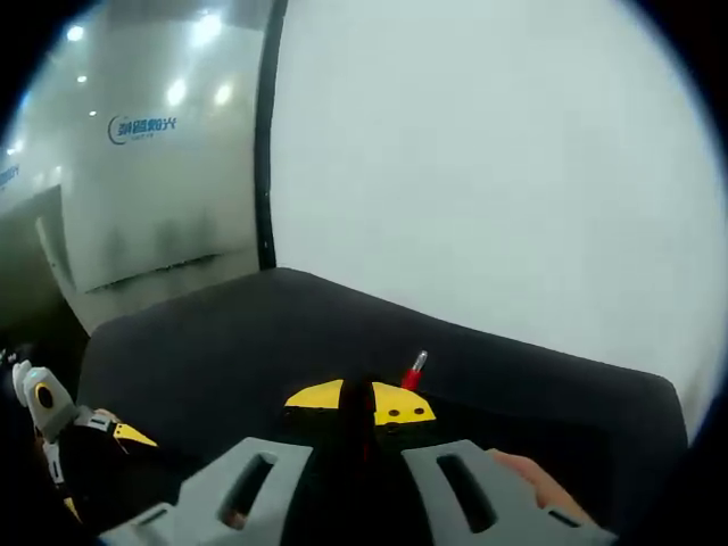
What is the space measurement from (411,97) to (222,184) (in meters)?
0.637

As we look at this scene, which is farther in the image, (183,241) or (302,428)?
(183,241)

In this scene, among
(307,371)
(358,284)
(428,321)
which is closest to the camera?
(307,371)

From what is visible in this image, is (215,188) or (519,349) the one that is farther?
(215,188)

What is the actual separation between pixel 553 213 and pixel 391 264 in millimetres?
346

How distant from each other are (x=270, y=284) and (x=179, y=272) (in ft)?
1.096

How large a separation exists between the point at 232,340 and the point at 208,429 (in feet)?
0.669

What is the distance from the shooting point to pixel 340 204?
22.66 inches

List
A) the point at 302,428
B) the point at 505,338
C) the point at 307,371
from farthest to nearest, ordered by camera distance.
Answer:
the point at 505,338 → the point at 307,371 → the point at 302,428

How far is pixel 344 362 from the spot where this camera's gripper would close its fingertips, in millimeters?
235

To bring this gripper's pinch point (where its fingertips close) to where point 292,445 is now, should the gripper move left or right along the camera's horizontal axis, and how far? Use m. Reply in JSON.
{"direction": "left", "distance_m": 0.031}

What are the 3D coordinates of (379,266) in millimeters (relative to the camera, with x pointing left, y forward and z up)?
(-40, 545, 14)

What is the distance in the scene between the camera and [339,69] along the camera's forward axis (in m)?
0.458

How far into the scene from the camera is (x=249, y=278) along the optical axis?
27.67 inches

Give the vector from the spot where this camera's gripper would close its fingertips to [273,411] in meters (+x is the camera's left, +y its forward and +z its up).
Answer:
(0.120, 0.119, -0.115)

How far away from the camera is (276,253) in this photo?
83.7cm

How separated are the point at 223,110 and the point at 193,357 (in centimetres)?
76.2

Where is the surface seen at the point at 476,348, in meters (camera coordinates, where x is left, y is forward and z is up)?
(-0.195, 0.362, -0.129)

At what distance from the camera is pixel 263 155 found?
2.390ft

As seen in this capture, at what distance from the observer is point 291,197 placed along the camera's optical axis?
70.0 centimetres

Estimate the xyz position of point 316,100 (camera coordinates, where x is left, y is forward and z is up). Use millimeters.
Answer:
(125, 535, 478)

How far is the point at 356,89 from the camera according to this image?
449 mm

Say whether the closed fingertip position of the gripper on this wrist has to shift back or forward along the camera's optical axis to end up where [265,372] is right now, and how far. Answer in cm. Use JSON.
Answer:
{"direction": "forward", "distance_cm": 18.7}

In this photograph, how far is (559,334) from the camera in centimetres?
31.1

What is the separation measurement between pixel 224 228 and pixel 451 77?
30.63 inches

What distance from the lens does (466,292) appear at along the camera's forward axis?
423 millimetres

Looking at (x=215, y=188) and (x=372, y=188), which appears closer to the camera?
(x=372, y=188)
